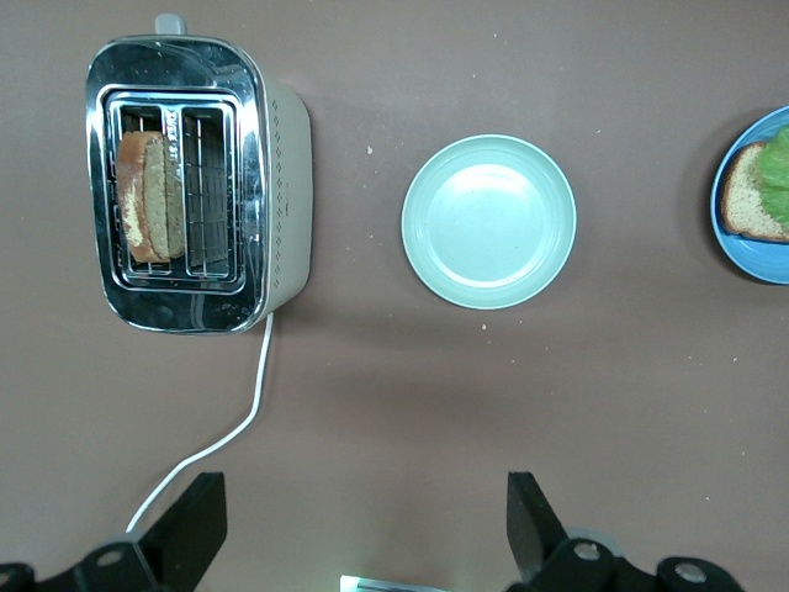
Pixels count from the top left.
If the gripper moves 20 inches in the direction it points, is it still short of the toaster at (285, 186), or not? no
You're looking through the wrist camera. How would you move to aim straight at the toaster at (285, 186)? 3.8 inches left and 5.7 inches up
